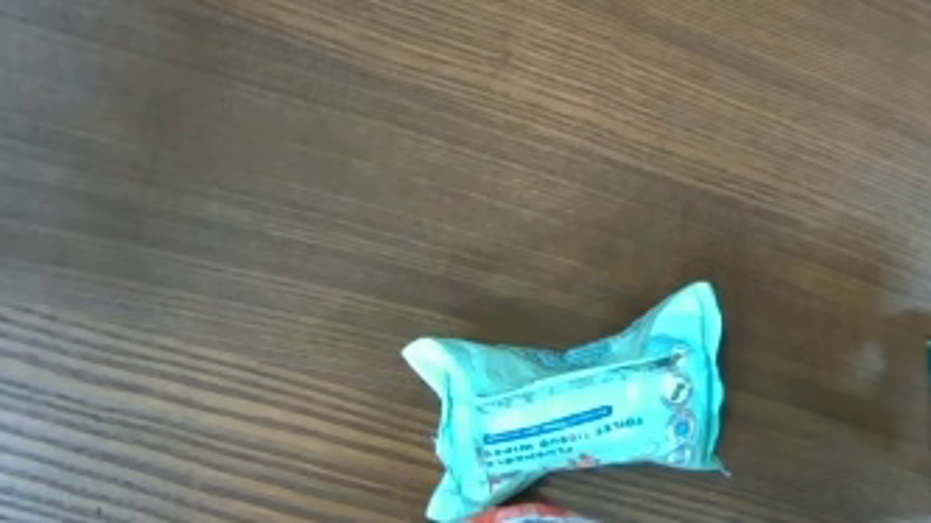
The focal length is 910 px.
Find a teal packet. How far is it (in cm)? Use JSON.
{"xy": [610, 401], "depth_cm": 33.5}
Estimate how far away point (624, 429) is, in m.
0.34
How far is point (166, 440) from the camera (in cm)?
33.6
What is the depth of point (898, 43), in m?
0.40
